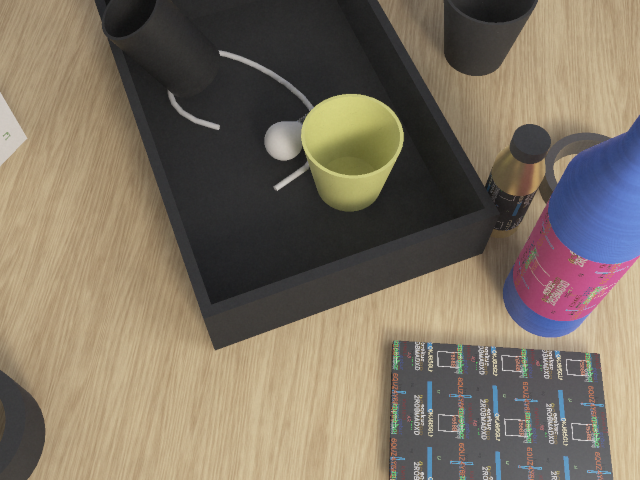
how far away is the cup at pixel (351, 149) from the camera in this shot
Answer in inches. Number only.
29

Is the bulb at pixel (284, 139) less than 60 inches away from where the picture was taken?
Yes.

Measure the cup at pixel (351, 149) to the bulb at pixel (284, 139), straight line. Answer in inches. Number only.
3

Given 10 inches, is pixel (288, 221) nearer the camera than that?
No.

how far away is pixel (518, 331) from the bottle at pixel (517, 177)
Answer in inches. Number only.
5

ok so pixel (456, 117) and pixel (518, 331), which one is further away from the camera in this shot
pixel (456, 117)

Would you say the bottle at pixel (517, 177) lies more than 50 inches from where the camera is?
No.

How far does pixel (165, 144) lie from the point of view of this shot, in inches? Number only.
30

